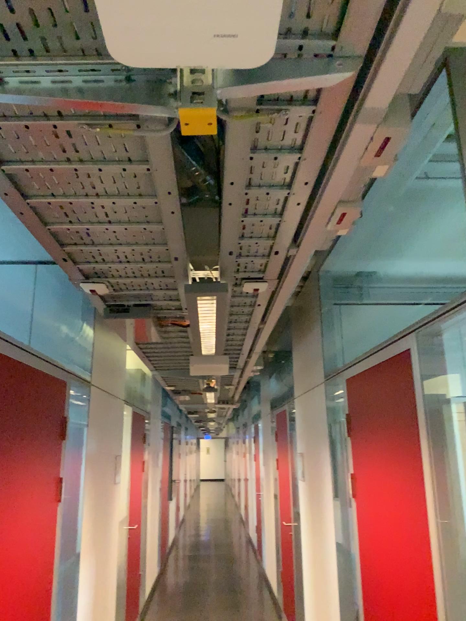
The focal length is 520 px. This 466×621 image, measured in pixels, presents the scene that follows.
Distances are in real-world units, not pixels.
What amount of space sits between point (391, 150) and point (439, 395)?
3.33 ft

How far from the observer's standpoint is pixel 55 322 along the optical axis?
3.40 meters

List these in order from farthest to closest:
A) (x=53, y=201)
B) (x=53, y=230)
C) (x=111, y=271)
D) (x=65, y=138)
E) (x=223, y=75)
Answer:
(x=111, y=271) > (x=53, y=230) > (x=53, y=201) > (x=65, y=138) > (x=223, y=75)

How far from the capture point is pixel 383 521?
2188 millimetres

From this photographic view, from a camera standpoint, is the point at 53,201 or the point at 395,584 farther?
the point at 395,584

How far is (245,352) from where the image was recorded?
3146 millimetres

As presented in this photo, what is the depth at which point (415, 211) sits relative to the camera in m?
3.62

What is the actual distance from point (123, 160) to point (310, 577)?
343 centimetres

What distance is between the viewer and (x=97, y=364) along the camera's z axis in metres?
3.42

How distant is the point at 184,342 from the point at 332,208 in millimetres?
1771

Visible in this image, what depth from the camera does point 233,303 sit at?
7.22 feet

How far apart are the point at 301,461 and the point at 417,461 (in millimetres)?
2312

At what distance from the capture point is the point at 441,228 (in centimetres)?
359

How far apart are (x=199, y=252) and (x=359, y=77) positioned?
2.78 meters

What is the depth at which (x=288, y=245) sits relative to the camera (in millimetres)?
1521

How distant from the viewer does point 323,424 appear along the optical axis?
352 cm

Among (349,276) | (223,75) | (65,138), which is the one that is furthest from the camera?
(349,276)

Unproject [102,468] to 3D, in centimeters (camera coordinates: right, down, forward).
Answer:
(-86, 109, 343)

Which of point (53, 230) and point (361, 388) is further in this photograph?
point (361, 388)

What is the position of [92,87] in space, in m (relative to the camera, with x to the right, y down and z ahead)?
(-0.22, -0.34, 0.82)

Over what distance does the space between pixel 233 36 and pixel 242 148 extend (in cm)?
40

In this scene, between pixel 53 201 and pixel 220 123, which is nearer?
pixel 220 123

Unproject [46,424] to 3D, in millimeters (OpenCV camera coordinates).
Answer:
(-831, 540, 2309)
